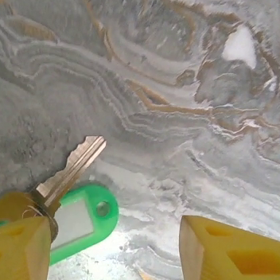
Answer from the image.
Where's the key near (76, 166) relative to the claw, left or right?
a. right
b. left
b. left
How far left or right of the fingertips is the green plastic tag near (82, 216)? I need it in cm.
1.2 centimetres to the left
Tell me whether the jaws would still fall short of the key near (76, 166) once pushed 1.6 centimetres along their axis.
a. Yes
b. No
a. Yes
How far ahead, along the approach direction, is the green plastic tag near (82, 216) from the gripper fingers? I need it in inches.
0.8 inches
